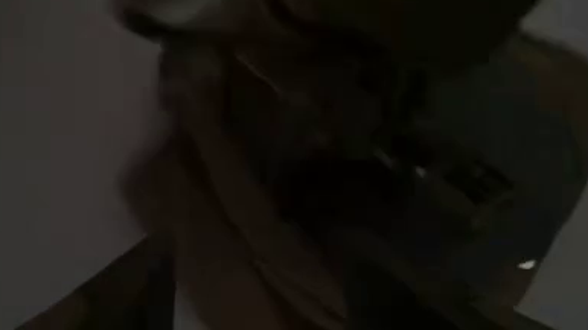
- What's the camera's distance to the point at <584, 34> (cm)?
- 48.0 centimeters
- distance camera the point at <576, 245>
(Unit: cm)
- 39.7 centimeters
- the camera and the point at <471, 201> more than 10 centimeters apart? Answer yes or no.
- yes
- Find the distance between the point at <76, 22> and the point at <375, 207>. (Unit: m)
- 0.240 meters
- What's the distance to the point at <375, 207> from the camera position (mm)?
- 301 millimeters
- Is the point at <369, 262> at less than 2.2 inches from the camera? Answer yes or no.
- no
